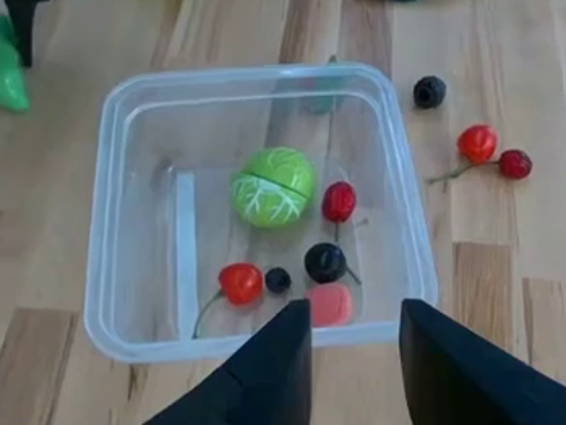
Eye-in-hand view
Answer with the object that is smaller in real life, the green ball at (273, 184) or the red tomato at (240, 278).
The red tomato.
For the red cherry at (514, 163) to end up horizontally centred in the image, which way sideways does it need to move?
Left.
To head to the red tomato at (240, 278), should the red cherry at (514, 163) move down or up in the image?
Down.
